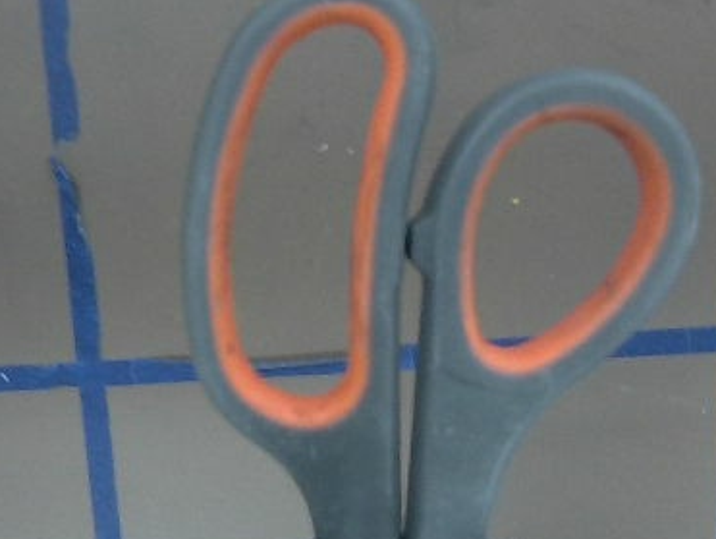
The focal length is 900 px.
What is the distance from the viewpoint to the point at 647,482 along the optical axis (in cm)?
34.2

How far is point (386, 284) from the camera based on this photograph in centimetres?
14.2

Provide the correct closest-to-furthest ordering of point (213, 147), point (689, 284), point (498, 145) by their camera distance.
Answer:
point (498, 145)
point (213, 147)
point (689, 284)

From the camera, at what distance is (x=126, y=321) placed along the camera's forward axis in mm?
323

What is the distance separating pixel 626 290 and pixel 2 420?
226 mm

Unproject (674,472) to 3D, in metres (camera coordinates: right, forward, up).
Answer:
(0.120, 0.342, -0.077)

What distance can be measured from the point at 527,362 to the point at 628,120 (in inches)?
5.85

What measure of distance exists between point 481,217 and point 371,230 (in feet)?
0.606

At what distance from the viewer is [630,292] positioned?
23.8 centimetres

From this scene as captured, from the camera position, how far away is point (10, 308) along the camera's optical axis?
0.320 meters

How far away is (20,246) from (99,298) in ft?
0.109

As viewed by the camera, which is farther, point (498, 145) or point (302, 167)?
point (302, 167)

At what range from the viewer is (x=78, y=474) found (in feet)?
1.089

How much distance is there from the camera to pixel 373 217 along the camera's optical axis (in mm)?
143

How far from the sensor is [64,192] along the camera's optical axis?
31.3cm

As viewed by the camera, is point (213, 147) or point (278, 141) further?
point (278, 141)

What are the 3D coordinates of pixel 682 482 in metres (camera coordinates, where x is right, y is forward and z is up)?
(0.123, 0.343, -0.081)

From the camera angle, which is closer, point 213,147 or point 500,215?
point 213,147

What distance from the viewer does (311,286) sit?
324 mm

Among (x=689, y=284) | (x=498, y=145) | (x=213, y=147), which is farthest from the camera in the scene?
(x=689, y=284)

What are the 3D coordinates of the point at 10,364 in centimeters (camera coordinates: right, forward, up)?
(-12.7, 32.4, -3.5)

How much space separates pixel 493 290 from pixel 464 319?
0.625 feet

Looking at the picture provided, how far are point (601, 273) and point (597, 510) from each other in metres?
0.092
